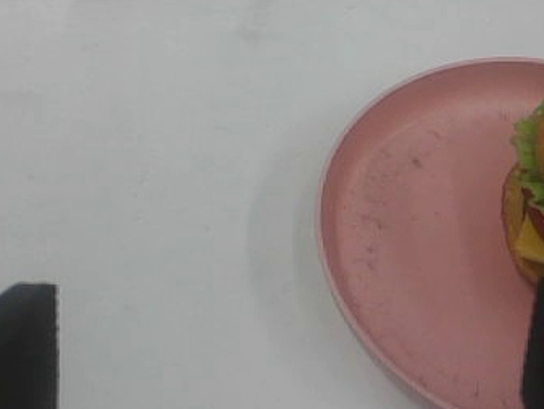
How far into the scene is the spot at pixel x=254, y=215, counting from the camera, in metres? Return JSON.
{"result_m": 0.420}
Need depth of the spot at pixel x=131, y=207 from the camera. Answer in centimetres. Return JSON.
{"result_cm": 42.7}
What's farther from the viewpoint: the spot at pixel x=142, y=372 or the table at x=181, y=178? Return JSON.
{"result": "table at x=181, y=178"}
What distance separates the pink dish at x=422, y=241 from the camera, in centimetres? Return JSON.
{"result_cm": 40.1}
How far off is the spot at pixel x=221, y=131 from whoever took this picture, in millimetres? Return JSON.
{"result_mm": 452}
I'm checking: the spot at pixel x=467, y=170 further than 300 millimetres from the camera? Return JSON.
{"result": true}
